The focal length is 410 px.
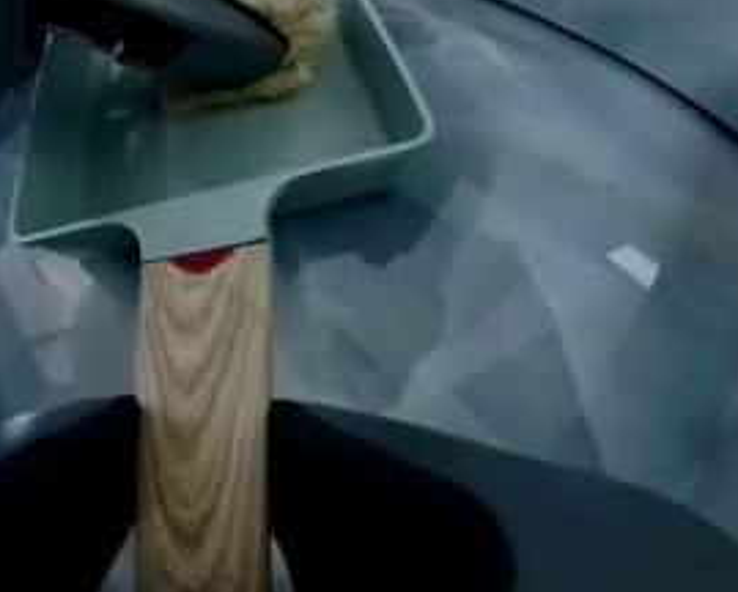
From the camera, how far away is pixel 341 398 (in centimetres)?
14.4

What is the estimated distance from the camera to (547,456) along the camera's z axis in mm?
140

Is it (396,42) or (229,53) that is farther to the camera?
(396,42)

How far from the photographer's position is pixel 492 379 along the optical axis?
0.15 meters

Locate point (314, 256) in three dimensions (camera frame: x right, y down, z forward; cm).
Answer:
(-2.0, -1.5, 15.7)

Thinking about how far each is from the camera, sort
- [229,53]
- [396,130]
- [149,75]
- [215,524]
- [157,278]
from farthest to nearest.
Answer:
[149,75]
[396,130]
[229,53]
[157,278]
[215,524]

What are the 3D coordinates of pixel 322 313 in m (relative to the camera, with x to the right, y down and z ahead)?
(-0.016, 0.007, 0.151)

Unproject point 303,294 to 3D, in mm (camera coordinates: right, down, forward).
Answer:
(-23, 0, 153)

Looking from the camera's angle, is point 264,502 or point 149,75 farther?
point 149,75

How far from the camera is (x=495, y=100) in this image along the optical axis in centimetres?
17.9

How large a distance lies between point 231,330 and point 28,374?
0.370ft

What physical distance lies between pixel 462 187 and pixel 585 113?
0.07 m

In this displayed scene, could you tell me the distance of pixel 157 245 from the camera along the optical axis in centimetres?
11.2

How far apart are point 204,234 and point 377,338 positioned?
6.9 cm

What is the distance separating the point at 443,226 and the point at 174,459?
0.12 metres

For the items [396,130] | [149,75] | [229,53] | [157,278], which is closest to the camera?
[157,278]

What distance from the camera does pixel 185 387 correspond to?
9.9cm

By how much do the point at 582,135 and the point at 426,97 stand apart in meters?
0.07

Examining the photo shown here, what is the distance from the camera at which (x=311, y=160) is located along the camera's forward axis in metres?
0.17

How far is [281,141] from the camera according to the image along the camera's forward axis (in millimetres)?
169

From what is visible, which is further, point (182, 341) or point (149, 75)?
point (149, 75)

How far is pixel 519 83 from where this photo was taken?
0.18 meters

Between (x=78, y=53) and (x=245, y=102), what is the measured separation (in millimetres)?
107
